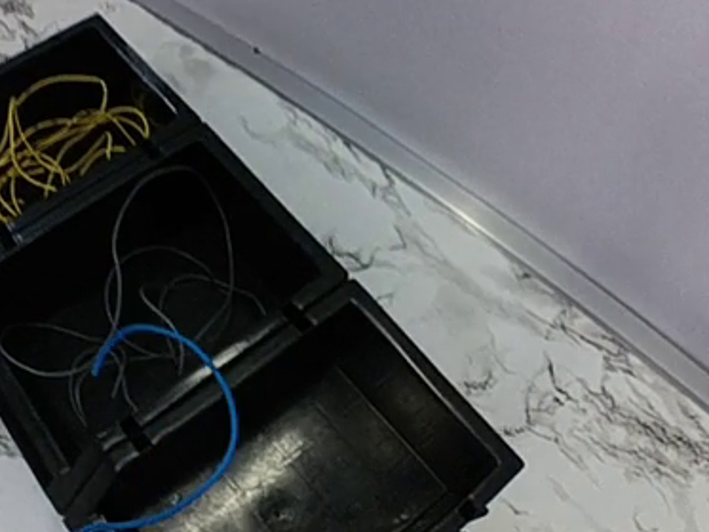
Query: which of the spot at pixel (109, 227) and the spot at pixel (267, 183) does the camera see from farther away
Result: Of the spot at pixel (109, 227) and the spot at pixel (267, 183), the more remote from the camera is the spot at pixel (267, 183).
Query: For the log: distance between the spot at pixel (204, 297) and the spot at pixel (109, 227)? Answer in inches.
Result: The vector from the spot at pixel (204, 297) to the spot at pixel (109, 227) has a length of 2.8 in.
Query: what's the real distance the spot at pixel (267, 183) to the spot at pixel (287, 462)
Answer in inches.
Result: Going straight from the spot at pixel (267, 183) to the spot at pixel (287, 462) covers 7.2 in.
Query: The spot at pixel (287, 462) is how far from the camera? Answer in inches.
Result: From the lens, the spot at pixel (287, 462) is about 13.4 in away.
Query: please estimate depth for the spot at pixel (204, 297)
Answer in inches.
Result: The camera is separated from the spot at pixel (204, 297) by 14.8 in.
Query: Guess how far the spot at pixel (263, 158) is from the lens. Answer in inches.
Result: The camera depth at the spot at pixel (263, 158) is 17.1 in.
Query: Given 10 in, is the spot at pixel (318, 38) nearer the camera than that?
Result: no
